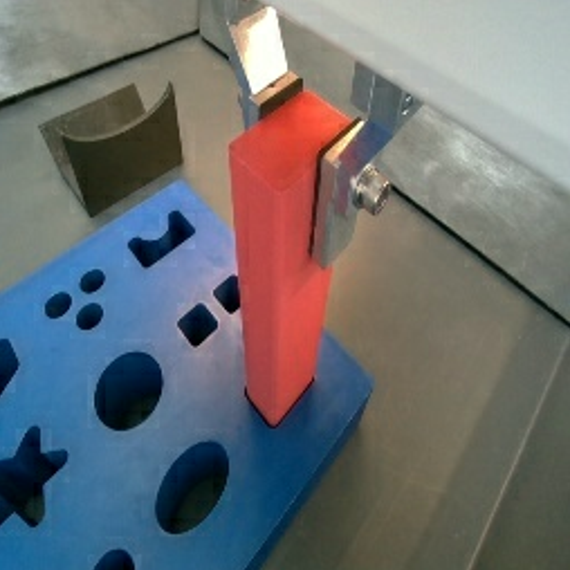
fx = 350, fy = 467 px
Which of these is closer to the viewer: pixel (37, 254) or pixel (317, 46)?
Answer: The closer one is pixel (37, 254).
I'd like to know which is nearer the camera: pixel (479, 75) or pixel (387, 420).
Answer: It looks like pixel (479, 75) is nearer.
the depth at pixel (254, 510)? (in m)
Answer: Somewhere near 0.197 m.
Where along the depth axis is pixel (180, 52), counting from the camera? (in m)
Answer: About 0.582 m from the camera.
